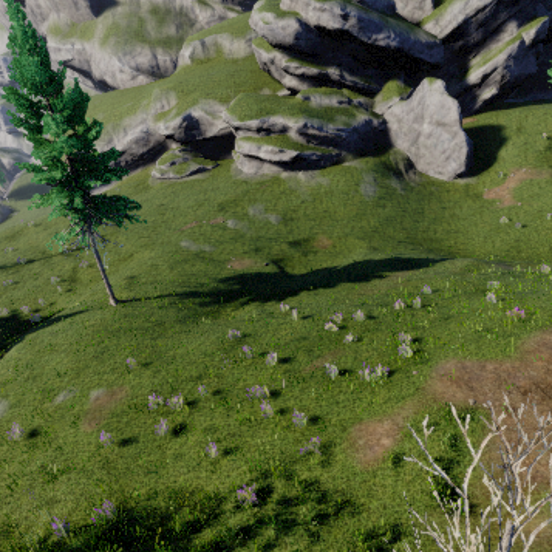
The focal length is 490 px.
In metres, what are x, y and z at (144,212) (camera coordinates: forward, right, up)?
(44.13, -11.35, 5.36)

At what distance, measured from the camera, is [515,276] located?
2753 centimetres

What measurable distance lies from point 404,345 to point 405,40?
39390 mm

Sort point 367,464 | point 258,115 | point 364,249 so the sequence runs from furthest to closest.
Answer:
point 258,115 > point 364,249 > point 367,464

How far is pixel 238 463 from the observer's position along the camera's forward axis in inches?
622

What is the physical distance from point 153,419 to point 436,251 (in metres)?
26.1

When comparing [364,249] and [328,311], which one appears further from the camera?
[364,249]

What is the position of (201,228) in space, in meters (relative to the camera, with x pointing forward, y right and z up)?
(40.04, -5.82, 3.67)

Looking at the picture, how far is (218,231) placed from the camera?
3937 centimetres

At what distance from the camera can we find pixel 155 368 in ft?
71.8

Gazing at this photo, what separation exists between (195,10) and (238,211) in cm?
3967

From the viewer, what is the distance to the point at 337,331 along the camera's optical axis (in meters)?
23.0

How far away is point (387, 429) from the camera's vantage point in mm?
15311

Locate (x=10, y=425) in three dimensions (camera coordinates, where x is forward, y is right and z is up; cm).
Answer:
(2000, -1069, -611)

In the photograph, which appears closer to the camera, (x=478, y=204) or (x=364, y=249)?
(x=364, y=249)

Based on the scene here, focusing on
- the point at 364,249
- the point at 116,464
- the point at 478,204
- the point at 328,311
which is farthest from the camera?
the point at 478,204

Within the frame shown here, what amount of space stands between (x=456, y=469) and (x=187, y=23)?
226ft

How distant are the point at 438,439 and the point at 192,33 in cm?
6662

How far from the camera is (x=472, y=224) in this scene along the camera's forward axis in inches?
1594

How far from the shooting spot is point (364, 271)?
31605 millimetres

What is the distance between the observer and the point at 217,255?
1411 inches

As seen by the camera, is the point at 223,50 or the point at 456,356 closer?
the point at 456,356

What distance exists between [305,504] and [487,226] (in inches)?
1275
